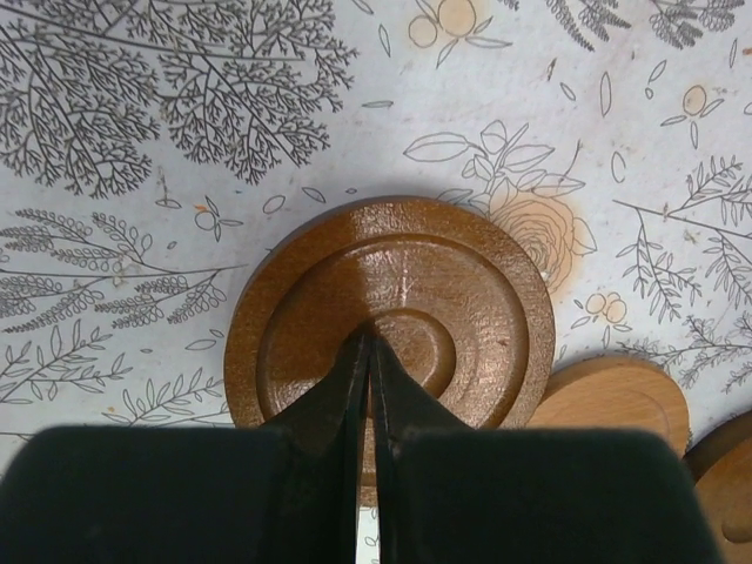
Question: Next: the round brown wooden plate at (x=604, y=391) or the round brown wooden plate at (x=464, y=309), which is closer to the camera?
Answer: the round brown wooden plate at (x=464, y=309)

